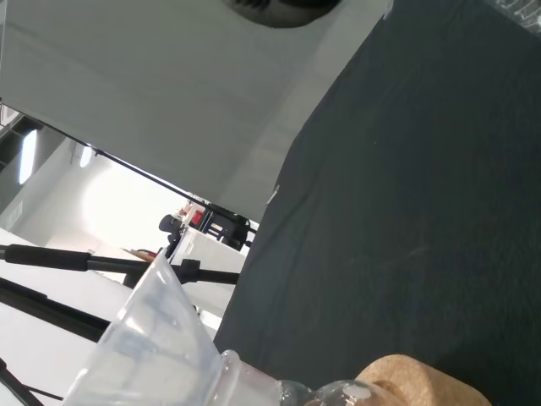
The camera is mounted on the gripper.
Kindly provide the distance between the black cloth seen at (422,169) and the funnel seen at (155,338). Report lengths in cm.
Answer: 24.2 cm
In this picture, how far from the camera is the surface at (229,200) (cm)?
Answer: 201.9 cm
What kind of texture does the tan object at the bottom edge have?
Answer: Speckled and cork-like
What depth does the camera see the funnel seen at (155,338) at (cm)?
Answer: 15.3 cm
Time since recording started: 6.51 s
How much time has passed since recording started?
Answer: 6.51 seconds have passed since recording started.
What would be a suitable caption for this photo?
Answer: A tilted view of a translucent funnel beside a dark-covered surface in a bright room.
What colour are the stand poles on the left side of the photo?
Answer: Black
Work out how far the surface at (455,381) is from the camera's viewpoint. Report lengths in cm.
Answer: 18.5 cm
